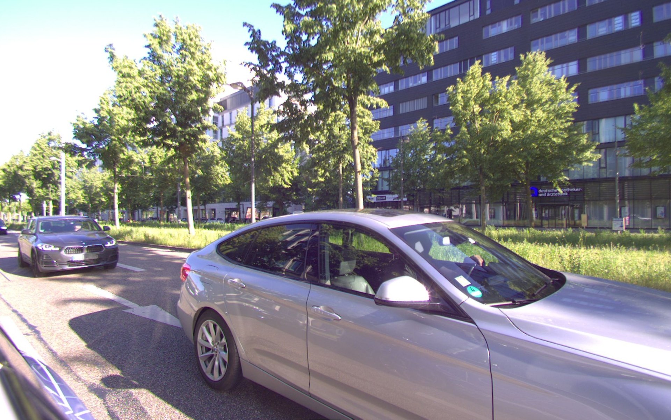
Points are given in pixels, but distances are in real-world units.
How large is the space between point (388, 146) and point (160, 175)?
30.9 metres

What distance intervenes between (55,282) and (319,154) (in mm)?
18893

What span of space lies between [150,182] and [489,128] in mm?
43301

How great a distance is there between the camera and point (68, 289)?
714cm

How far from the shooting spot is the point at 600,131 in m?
35.4

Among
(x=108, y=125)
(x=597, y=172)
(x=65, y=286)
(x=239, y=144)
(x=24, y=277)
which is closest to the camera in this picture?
(x=65, y=286)

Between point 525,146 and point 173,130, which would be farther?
point 525,146

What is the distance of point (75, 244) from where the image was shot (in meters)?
9.03

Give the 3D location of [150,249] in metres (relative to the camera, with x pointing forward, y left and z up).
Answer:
(15.77, 8.15, -1.80)

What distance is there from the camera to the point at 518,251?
106 inches

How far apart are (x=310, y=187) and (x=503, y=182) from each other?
68.0 ft

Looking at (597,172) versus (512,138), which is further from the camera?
(597,172)

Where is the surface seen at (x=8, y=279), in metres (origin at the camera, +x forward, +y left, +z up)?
(8.52, 7.86, -1.68)

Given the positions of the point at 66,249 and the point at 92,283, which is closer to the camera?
the point at 92,283

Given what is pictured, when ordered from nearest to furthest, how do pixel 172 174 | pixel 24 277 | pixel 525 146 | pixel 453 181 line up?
pixel 24 277, pixel 525 146, pixel 453 181, pixel 172 174

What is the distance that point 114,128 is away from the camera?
2102cm

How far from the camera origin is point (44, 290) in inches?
283

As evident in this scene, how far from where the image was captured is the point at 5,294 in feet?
22.5

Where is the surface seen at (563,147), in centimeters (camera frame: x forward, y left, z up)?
(2437, -1629, 416)

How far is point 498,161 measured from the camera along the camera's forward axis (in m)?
26.1

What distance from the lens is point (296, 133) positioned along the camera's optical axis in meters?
12.2

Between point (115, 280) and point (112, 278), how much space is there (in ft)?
1.23

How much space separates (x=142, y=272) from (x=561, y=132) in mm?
29084
